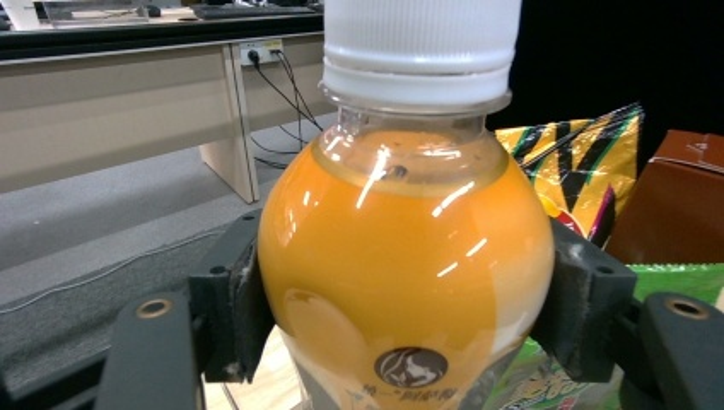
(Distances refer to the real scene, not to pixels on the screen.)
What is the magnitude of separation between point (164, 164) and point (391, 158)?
2.119 meters

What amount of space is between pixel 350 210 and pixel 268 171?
1.828 metres

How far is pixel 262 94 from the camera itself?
1.418 m

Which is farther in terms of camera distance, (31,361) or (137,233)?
(137,233)

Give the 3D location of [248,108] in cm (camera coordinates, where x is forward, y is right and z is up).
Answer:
(141.5, -43.3, 37.0)

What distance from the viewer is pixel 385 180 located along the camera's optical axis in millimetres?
63

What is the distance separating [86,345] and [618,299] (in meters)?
1.337

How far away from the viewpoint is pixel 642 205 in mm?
184

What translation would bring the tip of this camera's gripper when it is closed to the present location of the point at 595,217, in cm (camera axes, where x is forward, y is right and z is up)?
(9.2, 12.0, 0.1)

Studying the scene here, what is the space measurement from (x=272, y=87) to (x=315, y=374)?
4.836 ft

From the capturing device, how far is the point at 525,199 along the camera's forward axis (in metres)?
0.069

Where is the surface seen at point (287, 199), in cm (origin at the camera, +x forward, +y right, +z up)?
(7.2, -1.4, 0.1)

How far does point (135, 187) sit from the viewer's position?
5.653 feet

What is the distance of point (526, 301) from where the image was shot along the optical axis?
0.066 metres

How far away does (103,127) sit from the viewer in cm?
114.6

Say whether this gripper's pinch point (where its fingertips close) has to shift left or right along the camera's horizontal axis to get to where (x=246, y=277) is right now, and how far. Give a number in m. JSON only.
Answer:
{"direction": "left", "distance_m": 0.033}

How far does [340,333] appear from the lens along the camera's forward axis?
65 mm

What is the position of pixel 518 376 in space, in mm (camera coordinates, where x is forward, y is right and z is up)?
(176, 74, -82)

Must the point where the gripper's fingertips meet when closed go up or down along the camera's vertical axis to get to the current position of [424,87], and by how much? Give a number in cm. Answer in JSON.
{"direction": "up", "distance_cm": 2.6}

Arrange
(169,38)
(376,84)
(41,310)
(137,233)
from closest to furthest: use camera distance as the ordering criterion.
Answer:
1. (376,84)
2. (169,38)
3. (41,310)
4. (137,233)

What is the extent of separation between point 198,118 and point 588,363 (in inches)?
56.70

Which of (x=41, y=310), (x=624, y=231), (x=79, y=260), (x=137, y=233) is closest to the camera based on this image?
(x=624, y=231)

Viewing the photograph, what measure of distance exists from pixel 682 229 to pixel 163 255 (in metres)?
1.482

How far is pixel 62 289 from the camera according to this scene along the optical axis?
1.200 m

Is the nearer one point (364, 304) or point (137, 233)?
point (364, 304)

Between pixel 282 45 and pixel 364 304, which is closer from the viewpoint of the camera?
pixel 364 304

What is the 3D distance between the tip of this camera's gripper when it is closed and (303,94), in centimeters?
147.8
